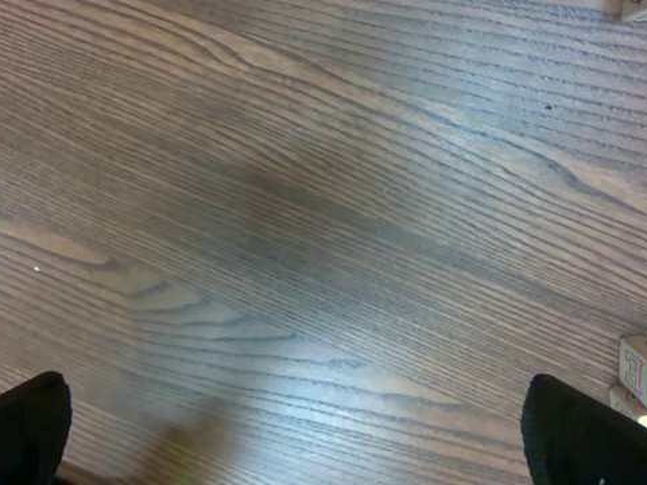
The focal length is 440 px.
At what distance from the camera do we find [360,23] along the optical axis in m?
0.24

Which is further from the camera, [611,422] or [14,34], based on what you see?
[14,34]

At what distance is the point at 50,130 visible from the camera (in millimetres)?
272

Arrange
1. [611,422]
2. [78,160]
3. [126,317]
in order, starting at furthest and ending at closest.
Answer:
[126,317] > [78,160] > [611,422]

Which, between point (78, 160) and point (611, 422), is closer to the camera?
point (611, 422)

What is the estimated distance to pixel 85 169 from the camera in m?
0.28

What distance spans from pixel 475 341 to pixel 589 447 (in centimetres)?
21.4

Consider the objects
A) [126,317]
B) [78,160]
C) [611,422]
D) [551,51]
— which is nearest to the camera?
[611,422]

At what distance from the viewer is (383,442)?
0.31 metres

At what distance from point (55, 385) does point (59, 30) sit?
10.19 inches

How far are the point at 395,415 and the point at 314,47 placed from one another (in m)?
0.24

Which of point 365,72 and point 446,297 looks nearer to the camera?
point 365,72

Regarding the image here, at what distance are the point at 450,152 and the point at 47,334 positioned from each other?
307 mm

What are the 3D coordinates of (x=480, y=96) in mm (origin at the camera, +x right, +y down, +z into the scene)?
(86, -81, 249)

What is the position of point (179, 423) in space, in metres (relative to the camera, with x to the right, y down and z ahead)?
(-0.107, 0.135, 0.317)

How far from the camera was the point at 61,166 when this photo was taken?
0.28 meters

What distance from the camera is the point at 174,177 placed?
27.3 cm

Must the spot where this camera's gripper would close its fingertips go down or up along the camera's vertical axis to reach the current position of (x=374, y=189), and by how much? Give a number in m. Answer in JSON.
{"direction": "up", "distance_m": 0.066}

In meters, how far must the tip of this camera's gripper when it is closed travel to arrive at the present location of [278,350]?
0.21

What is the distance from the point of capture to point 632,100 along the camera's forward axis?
24.4cm

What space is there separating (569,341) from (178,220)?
0.840ft

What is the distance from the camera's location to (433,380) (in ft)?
0.96

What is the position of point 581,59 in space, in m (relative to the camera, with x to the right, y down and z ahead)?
(0.136, -0.097, 0.241)

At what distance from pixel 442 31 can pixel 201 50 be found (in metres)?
0.14

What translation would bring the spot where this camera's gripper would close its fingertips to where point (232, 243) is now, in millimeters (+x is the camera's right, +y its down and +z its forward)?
(-51, -34, 186)

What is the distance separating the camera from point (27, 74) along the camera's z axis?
26.5 centimetres

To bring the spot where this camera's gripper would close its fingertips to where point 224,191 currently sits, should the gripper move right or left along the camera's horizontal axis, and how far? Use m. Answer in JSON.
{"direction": "left", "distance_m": 0.055}
